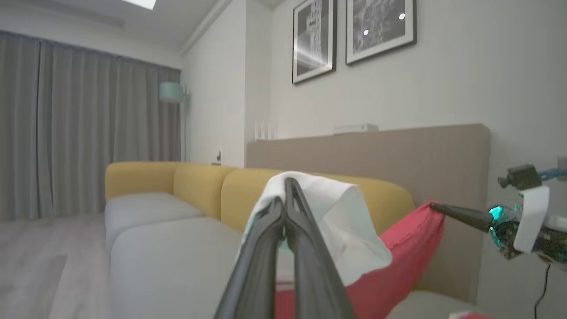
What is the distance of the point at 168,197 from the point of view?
197.4 centimetres

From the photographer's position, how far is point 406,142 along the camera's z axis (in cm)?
86.4

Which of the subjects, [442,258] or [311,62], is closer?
[442,258]

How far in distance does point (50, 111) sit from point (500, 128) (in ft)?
12.995

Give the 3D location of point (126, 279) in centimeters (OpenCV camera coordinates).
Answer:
(-52.9, 37.6, 70.8)

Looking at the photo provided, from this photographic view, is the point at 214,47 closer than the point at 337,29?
No

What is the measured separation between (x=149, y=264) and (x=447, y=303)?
950mm

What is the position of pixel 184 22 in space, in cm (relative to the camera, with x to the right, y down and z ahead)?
(-119.8, -177.3, 256.0)

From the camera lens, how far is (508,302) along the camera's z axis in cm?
78.0

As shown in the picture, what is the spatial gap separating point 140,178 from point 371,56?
239.0cm

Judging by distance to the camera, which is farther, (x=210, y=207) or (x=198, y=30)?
(x=198, y=30)

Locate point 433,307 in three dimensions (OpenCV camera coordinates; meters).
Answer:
(0.397, 0.367, 0.548)

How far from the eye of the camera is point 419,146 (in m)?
0.826

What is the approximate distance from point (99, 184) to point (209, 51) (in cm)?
220.3

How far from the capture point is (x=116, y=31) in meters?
2.698

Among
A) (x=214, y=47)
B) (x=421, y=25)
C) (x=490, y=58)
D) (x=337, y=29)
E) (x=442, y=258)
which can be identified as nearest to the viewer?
(x=442, y=258)

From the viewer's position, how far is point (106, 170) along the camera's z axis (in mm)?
2177

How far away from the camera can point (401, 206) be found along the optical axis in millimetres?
732

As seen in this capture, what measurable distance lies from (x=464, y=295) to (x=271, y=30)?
2268mm

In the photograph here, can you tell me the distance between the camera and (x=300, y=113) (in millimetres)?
1716

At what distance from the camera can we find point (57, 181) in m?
2.456

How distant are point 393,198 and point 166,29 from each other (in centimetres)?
329.8

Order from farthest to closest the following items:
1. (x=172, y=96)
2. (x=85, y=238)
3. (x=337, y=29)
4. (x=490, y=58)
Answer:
(x=172, y=96) → (x=85, y=238) → (x=337, y=29) → (x=490, y=58)
